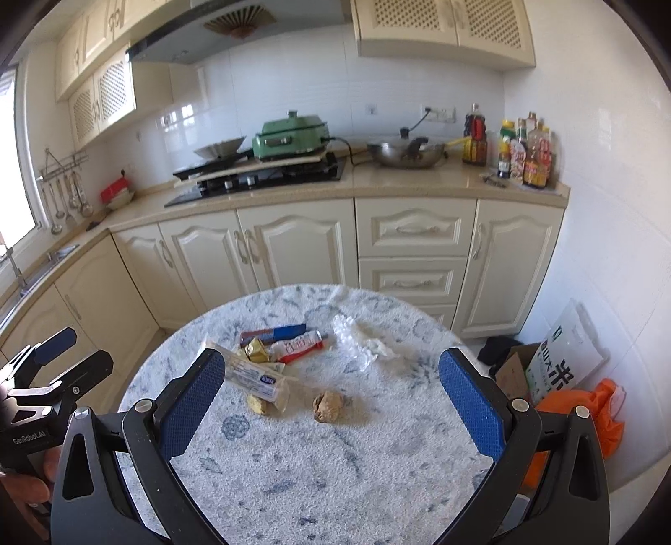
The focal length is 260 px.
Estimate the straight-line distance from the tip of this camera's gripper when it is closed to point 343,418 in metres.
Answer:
0.200

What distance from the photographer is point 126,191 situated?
1302mm

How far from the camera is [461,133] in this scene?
40.56 inches

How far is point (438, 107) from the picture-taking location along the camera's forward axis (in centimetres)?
98.2

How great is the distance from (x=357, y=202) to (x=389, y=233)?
14.9cm

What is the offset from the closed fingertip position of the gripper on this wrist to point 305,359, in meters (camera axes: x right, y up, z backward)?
(-0.034, -0.084, -0.228)

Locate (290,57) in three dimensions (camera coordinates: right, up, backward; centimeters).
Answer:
(-18.9, 106.9, -92.7)

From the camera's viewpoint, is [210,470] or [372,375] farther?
[372,375]

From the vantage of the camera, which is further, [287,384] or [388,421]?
[287,384]

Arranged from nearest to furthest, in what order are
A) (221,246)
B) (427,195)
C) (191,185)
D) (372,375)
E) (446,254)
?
(372,375) < (427,195) < (446,254) < (221,246) < (191,185)

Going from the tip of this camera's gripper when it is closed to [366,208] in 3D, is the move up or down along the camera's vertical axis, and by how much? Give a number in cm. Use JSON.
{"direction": "up", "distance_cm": 24.2}

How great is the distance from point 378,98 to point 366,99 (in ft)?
0.201

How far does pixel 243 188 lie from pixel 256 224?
0.167 m

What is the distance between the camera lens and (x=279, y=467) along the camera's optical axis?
0.229m

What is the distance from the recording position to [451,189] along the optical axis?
2.276 ft

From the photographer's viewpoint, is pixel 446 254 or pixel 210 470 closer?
pixel 210 470

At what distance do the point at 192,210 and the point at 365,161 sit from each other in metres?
0.726

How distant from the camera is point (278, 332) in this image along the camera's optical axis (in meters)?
0.389

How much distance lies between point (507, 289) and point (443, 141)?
759mm

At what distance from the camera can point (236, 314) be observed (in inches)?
17.88

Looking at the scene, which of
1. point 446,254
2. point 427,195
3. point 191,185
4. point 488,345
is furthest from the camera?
point 191,185

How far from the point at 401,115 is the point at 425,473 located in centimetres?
131.6

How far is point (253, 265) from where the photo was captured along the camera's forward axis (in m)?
0.958

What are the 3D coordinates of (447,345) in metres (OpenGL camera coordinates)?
(0.174, -0.102, -0.343)

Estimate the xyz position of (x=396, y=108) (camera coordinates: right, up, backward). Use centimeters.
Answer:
(32.2, 80.0, -102.8)

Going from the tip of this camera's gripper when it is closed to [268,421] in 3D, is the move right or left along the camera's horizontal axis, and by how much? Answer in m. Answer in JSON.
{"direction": "left", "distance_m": 0.076}

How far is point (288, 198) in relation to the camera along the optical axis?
30.83 inches
